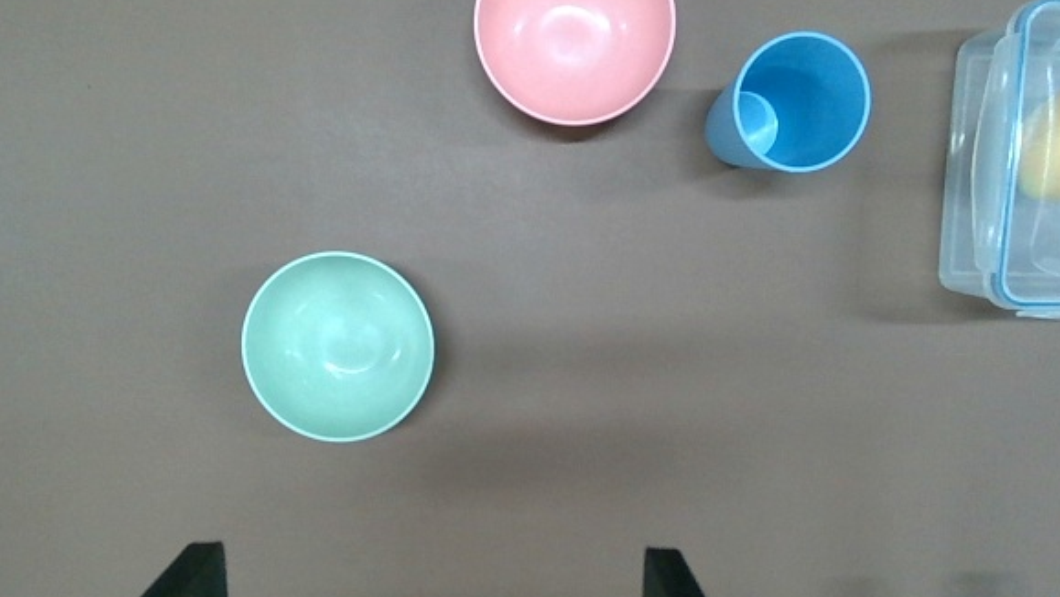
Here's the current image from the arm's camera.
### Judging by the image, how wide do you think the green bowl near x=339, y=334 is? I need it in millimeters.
137 millimetres

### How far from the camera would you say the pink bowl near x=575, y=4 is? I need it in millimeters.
512 millimetres

